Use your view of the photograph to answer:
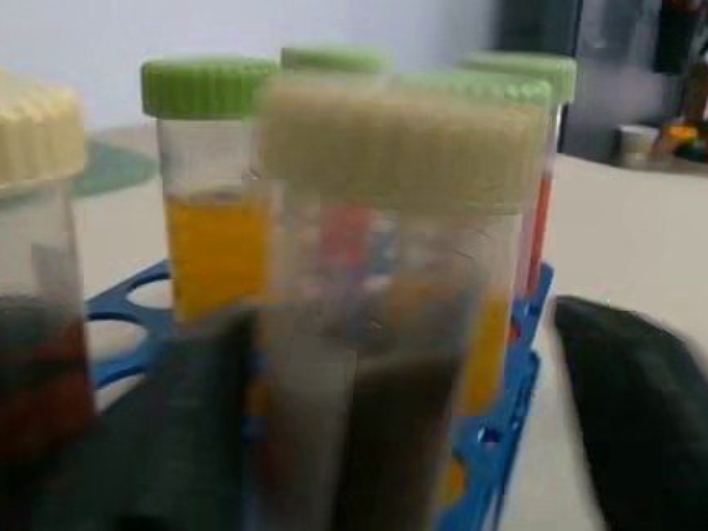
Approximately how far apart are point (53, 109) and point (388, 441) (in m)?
0.075

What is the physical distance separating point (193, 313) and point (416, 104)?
12.4cm

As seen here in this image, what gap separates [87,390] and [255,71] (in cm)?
8.3

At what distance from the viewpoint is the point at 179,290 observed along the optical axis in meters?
0.178

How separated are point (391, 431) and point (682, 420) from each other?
0.034m

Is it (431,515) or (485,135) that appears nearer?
(485,135)

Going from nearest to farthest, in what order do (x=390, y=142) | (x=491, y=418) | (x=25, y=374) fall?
(x=390, y=142) < (x=25, y=374) < (x=491, y=418)

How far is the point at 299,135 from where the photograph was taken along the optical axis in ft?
0.246

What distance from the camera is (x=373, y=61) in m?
0.216

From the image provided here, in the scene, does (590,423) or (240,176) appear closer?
(590,423)

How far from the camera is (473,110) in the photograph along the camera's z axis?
0.235 ft

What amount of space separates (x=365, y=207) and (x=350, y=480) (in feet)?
0.123

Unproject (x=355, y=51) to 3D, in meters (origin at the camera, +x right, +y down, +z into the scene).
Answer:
(0.001, -0.072, 0.219)

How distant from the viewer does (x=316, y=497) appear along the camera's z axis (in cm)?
8.9

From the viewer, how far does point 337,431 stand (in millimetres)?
84

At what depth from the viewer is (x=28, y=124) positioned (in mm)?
100

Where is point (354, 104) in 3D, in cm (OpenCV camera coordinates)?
(0.0, -1.8, 7.2)

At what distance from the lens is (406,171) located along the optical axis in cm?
7.2

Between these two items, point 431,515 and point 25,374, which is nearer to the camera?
point 431,515

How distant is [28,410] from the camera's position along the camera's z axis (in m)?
0.116

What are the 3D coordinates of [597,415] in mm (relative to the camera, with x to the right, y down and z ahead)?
(31, 19, 84)

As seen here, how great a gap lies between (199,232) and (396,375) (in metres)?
0.101

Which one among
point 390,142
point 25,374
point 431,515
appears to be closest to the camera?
point 390,142
